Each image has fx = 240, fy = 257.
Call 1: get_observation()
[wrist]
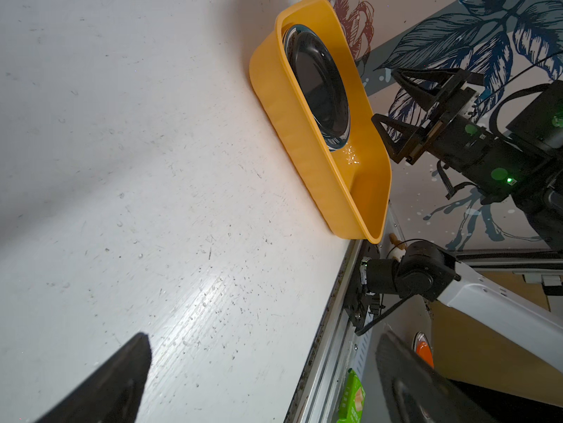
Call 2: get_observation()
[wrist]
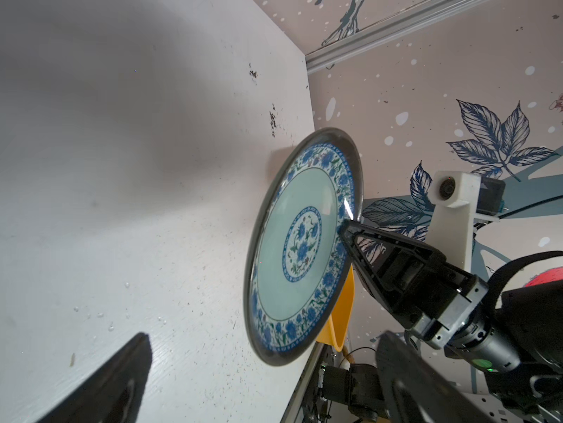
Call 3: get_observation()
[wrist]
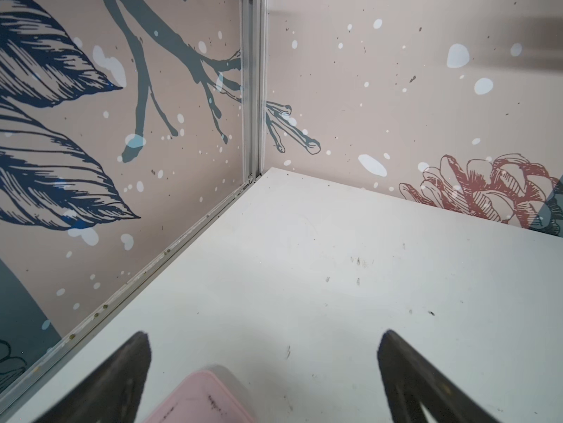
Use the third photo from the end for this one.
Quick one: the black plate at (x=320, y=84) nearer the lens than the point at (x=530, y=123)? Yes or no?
No
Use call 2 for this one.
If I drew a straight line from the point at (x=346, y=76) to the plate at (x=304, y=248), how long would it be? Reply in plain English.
The Euclidean distance from the point at (x=346, y=76) to the plate at (x=304, y=248) measures 70.4 centimetres.
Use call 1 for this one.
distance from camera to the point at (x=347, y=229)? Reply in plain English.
The distance from the camera to the point at (x=347, y=229) is 40.3 centimetres.
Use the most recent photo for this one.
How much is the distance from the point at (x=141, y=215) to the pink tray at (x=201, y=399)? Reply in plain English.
The distance from the point at (x=141, y=215) to the pink tray at (x=201, y=399) is 25.4 centimetres.
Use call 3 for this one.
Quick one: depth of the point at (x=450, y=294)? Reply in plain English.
Measured from the camera, the point at (x=450, y=294) is 31.9 centimetres away.
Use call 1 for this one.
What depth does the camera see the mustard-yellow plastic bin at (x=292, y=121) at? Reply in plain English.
The distance between the lens and the mustard-yellow plastic bin at (x=292, y=121) is 31.7 centimetres.
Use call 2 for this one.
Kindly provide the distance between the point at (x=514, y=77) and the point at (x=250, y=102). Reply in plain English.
The estimated distance from the point at (x=250, y=102) to the point at (x=514, y=77) is 61.4 centimetres.
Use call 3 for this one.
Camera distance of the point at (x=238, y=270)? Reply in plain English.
The depth of the point at (x=238, y=270) is 31.9 centimetres.
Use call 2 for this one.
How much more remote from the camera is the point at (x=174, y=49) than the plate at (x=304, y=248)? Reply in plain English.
Depth-wise, the point at (x=174, y=49) exceeds the plate at (x=304, y=248) by 8.1 centimetres.
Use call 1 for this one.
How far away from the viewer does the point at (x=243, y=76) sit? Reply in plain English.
The camera is separated from the point at (x=243, y=76) by 31.8 centimetres.
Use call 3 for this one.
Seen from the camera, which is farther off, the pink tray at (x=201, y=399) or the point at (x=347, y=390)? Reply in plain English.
Seen from the camera, of the pink tray at (x=201, y=399) and the point at (x=347, y=390) the further one is the point at (x=347, y=390).
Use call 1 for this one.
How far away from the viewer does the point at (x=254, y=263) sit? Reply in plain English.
By my estimate, the point at (x=254, y=263) is 28.7 centimetres from the camera.
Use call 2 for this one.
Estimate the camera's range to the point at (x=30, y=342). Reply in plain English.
In camera coordinates, the point at (x=30, y=342) has a depth of 14.1 centimetres.
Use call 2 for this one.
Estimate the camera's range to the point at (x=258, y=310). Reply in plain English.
In camera coordinates, the point at (x=258, y=310) has a depth of 13.5 centimetres.
